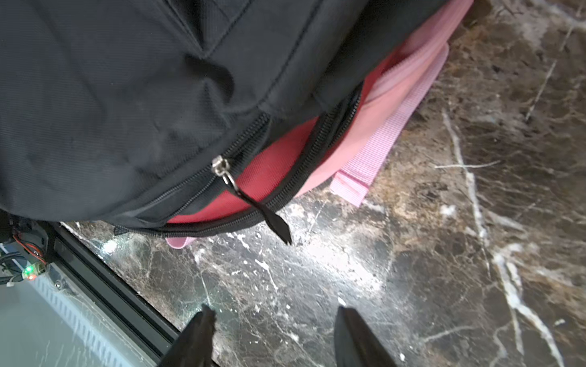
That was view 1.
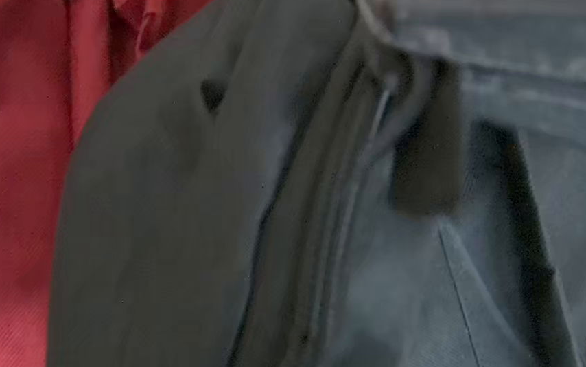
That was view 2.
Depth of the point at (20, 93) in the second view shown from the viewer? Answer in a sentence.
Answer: The distance from the camera to the point at (20, 93) in the second view shown is 15.3 centimeters.
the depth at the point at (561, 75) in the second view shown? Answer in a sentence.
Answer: The distance between the camera and the point at (561, 75) in the second view shown comes out to 7.5 centimeters.
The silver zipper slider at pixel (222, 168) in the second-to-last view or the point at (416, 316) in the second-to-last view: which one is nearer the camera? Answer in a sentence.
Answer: Of the silver zipper slider at pixel (222, 168) in the second-to-last view and the point at (416, 316) in the second-to-last view, the one in front from the camera's view is the silver zipper slider at pixel (222, 168) in the second-to-last view.
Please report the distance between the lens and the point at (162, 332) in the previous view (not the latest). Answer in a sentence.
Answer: From the lens, the point at (162, 332) in the previous view (not the latest) is about 31.4 centimeters away.
